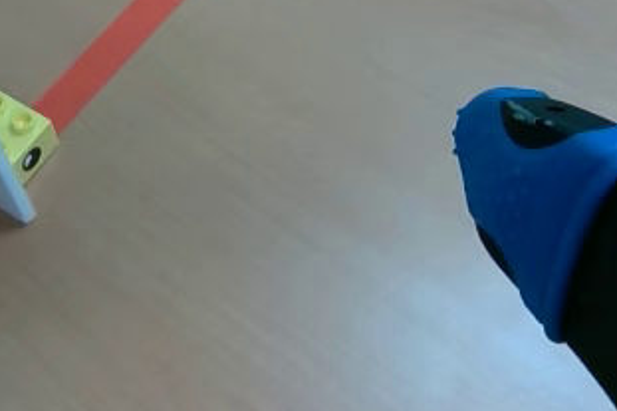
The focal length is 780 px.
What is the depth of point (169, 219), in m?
0.32
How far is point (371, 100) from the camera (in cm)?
35.1
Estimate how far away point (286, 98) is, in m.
0.35
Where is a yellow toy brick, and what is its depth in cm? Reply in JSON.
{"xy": [28, 136], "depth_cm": 32.3}
